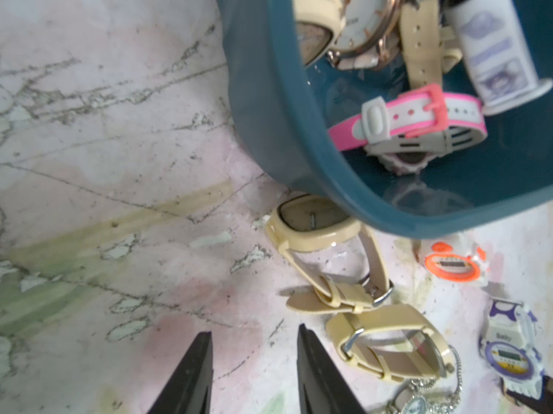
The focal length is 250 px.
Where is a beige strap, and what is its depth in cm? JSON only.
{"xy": [425, 362], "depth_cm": 15.0}
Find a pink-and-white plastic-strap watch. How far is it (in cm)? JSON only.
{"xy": [433, 121], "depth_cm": 9.9}
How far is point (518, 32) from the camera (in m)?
0.088
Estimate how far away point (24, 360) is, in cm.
8.8
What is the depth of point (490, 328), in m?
0.196
